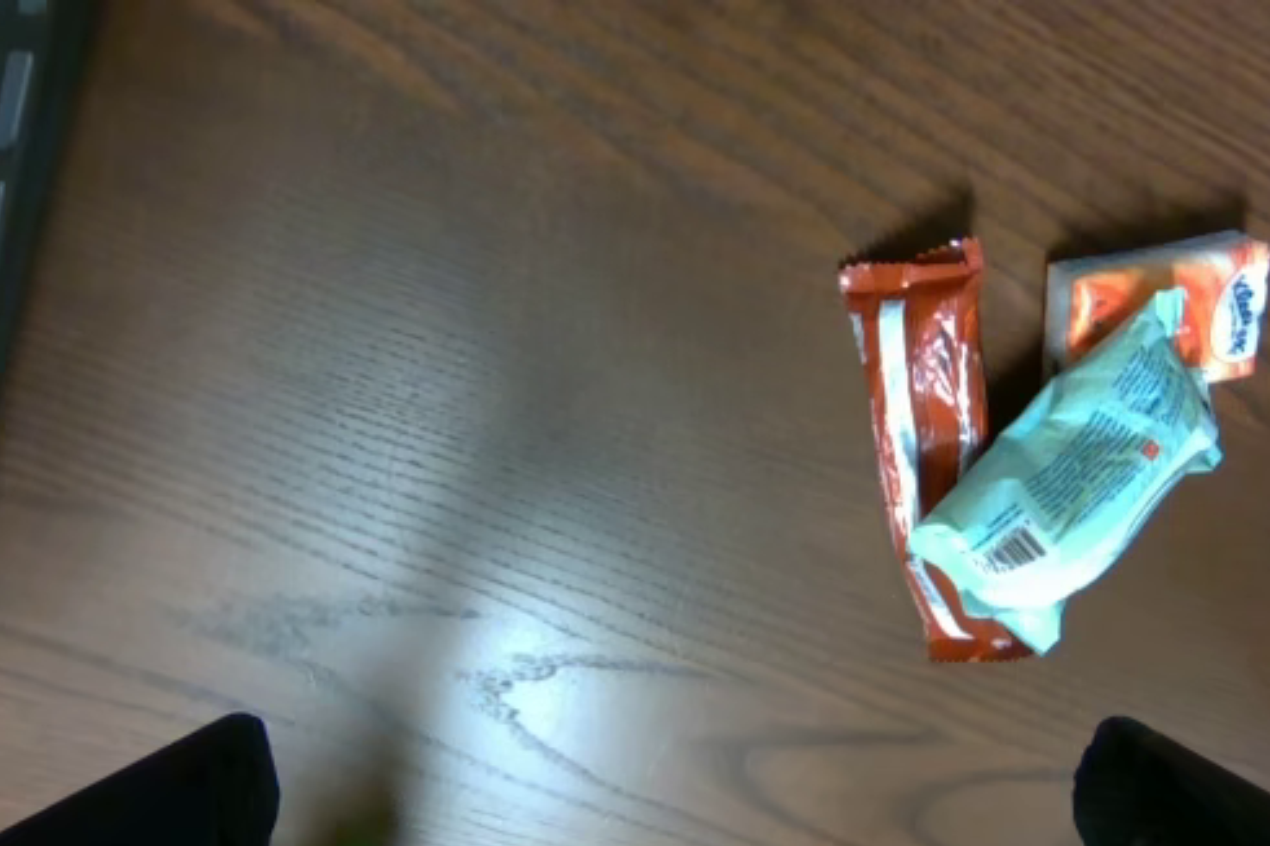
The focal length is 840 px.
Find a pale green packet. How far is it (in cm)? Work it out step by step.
Position in the image: (1043, 513)
Edge pixels: (1030, 409), (1147, 516)
Span in pixels = sqrt((1147 - 1030)^2 + (516 - 409)^2) = 159 px
Physical span ≈ 5.4 cm
Depth = focal length * physical span / span in pixels = 840 * 5.4 / 159 = 28.5 cm
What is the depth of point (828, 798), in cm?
40.0
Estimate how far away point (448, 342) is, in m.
0.310
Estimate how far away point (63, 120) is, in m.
0.272
